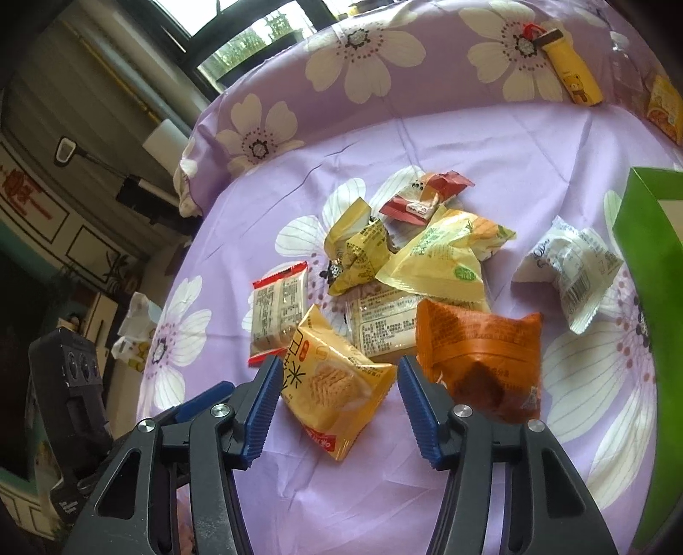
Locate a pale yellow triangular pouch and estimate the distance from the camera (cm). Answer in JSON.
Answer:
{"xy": [439, 264], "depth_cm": 16.6}

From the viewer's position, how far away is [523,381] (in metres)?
0.100

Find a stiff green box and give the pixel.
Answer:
(641,277)

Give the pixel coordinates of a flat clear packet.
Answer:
(384, 319)

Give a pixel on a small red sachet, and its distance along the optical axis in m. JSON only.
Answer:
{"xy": [426, 198], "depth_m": 0.229}

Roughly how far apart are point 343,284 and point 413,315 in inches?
2.84

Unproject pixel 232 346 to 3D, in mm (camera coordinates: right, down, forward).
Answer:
(-117, 59, 268)

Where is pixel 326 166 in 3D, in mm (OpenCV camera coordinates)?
(-18, -178, 345)

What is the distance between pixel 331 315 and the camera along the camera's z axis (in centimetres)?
23.2

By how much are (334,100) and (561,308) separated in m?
0.479

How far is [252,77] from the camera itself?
41.1 cm

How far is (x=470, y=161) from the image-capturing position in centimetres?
24.2

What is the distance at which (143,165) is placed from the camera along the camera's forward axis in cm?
93.1

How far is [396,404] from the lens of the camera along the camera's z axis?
16.7 cm

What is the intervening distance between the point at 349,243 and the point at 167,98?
1.292 metres

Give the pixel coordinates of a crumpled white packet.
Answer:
(572, 269)

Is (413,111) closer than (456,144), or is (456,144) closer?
(456,144)

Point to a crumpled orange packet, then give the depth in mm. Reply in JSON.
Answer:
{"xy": [479, 363], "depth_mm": 106}

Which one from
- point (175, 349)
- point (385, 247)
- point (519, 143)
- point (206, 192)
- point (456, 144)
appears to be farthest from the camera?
point (206, 192)

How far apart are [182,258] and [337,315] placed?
1.485 m

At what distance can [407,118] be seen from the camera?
13.52 inches

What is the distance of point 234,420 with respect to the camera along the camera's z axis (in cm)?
7.2

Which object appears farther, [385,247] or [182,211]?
[182,211]
